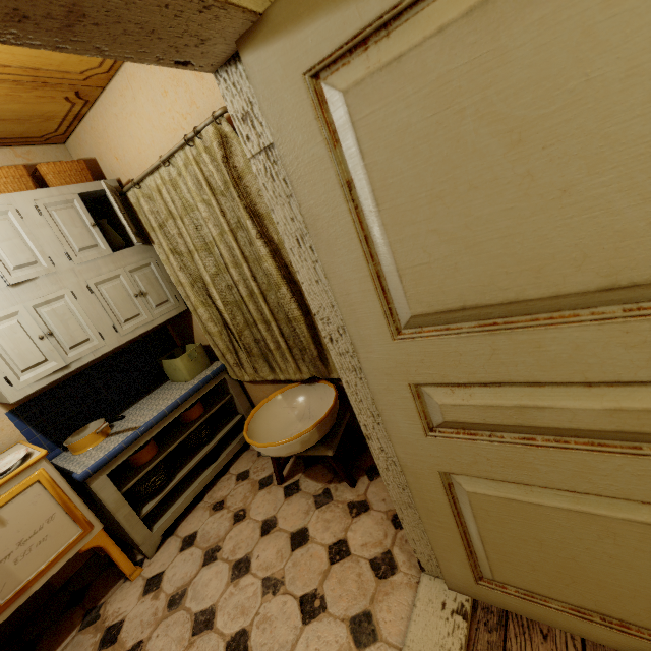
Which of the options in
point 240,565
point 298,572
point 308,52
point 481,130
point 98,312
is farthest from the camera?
point 98,312

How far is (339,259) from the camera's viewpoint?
91cm

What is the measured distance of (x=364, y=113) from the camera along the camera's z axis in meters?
0.71

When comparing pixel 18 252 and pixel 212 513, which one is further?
pixel 212 513

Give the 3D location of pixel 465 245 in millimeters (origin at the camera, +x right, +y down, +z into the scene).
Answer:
(315, -180, 733)

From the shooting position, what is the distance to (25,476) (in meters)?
1.80

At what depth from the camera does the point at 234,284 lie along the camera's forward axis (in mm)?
2301

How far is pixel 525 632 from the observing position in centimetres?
125

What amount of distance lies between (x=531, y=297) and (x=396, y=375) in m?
0.43

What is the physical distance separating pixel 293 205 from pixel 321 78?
31 centimetres

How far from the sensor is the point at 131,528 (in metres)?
2.18

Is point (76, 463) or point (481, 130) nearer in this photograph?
point (481, 130)

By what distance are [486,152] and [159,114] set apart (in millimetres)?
2209

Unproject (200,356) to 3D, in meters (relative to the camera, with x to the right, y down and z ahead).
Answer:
(-1.10, 0.27, 2.87)

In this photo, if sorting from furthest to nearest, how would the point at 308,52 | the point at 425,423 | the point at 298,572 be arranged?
the point at 298,572 → the point at 425,423 → the point at 308,52

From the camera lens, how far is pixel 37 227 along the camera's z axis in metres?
2.08

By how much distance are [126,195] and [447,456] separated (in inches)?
106

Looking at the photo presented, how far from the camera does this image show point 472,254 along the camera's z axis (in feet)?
2.41

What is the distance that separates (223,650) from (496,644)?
4.09 feet

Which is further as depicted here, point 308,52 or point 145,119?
point 145,119

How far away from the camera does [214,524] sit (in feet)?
7.64

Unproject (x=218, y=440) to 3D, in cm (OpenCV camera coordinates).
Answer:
(-93, 100, 281)

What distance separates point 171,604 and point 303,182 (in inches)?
94.5
